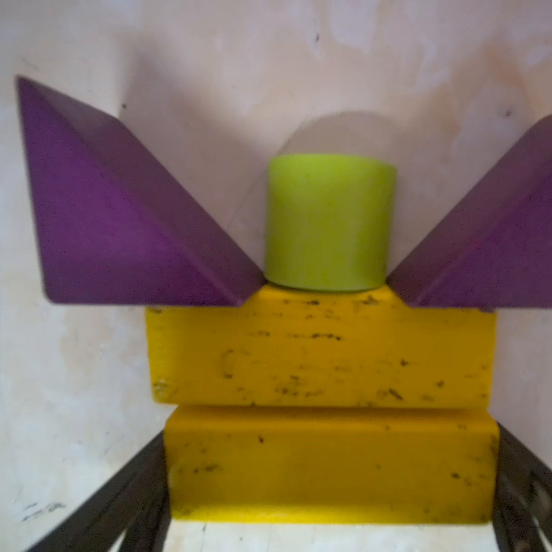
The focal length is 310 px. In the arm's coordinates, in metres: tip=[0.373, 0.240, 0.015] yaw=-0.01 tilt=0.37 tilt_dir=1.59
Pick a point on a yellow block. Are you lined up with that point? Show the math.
Yellow block: pixel (260, 464)
Going straight down, the gripper lands at: (321, 450)
Offset right in the image ≈ -0.016 m
Offset up in the image ≈ 0.005 m, after correcting for the viewing angle (in raw pixels, the point is below the landing spot)
Image right, in the arm's axes = (cos(yaw), sin(yaw)) = (cos(-0.01), sin(-0.01)) = (1.000, -0.010)
Image up, in the arm's axes = (-sin(yaw), cos(yaw)) = (0.010, 1.000)
Move = offset right × image right + offset up × image up = -0.016 × (1.000, -0.010) + 0.005 × (0.010, 1.000) = (-0.016, 0.005) m
New position = tip + move = (0.373, 0.240) + (-0.016, 0.005) = (0.357, 0.245) m
Distance to move = √((-0.016)² + 0.005²) = 0.017 m
Lined up (within 0.02 m)? 0.017 < 0.02, so yes
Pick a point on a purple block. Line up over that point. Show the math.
Purple block: pixel (523, 246)
Going straight down, the gripper lands at: (321, 450)
Offset right in the image ≈ 0.040 m
Offset up in the image ≈ 0.058 m
Image right, in the arm's axes = (cos(yaw), sin(yaw)) = (cos(-0.01), sin(-0.01)) = (1.000, -0.010)
Image up, in the arm's axes = (-sin(yaw), cos(yaw)) = (0.010, 1.000)
Move = offset right × image right + offset up × image up = 0.040 × (1.000, -0.010) + 0.058 × (0.010, 1.000) = (0.041, 0.058) m
New position = tip + move = (0.373, 0.240) + (0.041, 0.058) = (0.414, 0.298) m
Distance to move = √(0.041² + 0.058²) = 0.071 m
Lined up before moving (within 0.02 m)? 0.071 ≥ 0.02, so no
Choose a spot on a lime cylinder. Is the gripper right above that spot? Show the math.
Lime cylinder: pixel (330, 194)
Going straight down, the gripper lands at: (321, 450)
Offset right in the image ≈ 0.002 m
Offset up in the image ≈ 0.070 m
Image right, in the arm's axes = (cos(yaw), sin(yaw)) = (cos(-0.01), sin(-0.01)) = (1.000, -0.010)
Image up, in the arm's axes = (-sin(yaw), cos(yaw)) = (0.010, 1.000)
Move = offset right × image right + offset up × image up = 0.002 × (1.000, -0.010) + 0.070 × (0.010, 1.000) = (0.003, 0.070) m
New position = tip + move = (0.373, 0.240) + (0.003, 0.070) = (0.376, 0.310) m
Distance to move = √(0.003² + 0.070²) = 0.070 m
Lined up (within 0.02 m)? 0.070 ≥ 0.02, so no
